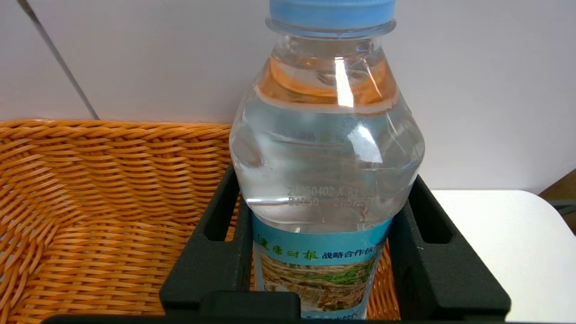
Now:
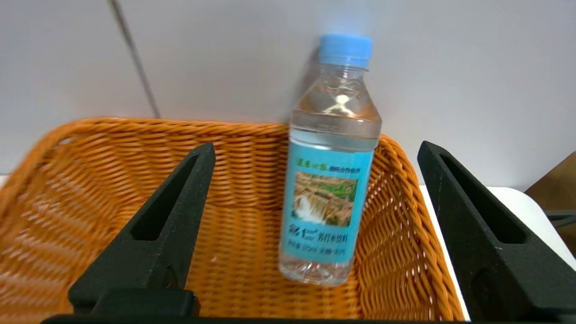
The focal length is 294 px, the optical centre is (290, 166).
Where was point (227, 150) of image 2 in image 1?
[186, 158]
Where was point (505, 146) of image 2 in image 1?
[519, 145]
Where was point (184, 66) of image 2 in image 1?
[118, 51]
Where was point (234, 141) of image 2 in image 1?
[194, 147]
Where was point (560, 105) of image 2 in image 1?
out of view
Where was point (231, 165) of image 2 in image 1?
[193, 175]
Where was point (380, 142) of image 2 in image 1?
hidden
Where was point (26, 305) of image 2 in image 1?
out of view
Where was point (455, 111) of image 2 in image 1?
[465, 106]
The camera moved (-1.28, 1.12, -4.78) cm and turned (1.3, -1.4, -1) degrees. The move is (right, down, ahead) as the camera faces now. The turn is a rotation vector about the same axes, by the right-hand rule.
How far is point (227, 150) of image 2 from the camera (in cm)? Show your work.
Match in image 1: (186, 158)
Lens distortion: small
Without the rotation = (186, 158) rotated by (-1.3, 1.4, 1) degrees = (194, 163)
Shift in x = 194 − 227 = -33 px
Pixels from centre = 194 − 290 = -96 px
Depth = (focal length × move right − pixels from centre × move ahead) / shift = (294 × (-1.28) − (-96) × (-4.78)) / (-33) = (-376.32 − 458.88) / (-33) = -835.2 / (-33) = 25.3 cm
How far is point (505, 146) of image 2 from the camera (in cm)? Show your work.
Match in image 1: (519, 145)
Lens distortion: small
Without the rotation = (519, 145) rotated by (-1.3, 1.4, 1) degrees = (531, 155)
Shift in x = 531 − 505 = 26 px
Pixels from centre = 531 − 290 = 241 px
Depth = (focal length × move right − pixels from centre × move ahead) / shift = (294 × (-1.28) − 241 × (-4.78)) / 26 = (-376.32 − (-1151.98)) / 26 = 775.66 / 26 = 29.8 cm
